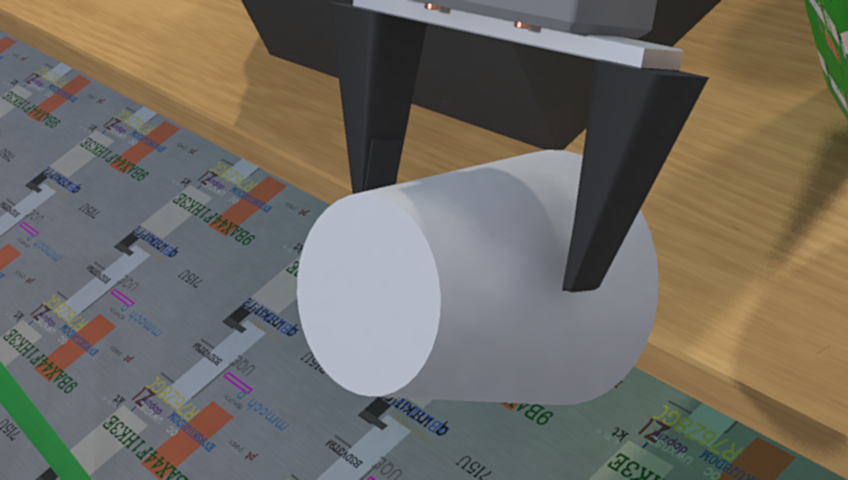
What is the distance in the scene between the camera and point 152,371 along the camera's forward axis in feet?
6.711

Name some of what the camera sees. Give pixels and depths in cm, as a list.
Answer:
- cup (472, 289): 42.7 cm

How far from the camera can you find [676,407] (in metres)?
1.665

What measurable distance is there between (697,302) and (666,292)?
0.056ft

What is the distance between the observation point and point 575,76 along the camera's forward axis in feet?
2.619

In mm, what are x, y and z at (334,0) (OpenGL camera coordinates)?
(-49, 132, -874)

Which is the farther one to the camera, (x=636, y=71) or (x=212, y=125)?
(x=212, y=125)

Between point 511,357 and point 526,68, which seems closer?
point 511,357

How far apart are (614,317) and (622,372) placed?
0.024 m

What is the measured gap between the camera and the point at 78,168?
8.217ft

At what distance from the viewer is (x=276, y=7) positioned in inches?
36.91

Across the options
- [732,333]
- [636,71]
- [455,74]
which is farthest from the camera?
[455,74]

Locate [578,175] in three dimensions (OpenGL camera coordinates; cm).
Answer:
(4.6, 1.9, -47.5)

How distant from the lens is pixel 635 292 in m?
0.467

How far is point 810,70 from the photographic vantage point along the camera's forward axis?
78.1cm

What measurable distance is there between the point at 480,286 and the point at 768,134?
36.5 centimetres

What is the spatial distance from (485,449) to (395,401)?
15.4 centimetres

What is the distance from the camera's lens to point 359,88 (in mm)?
482
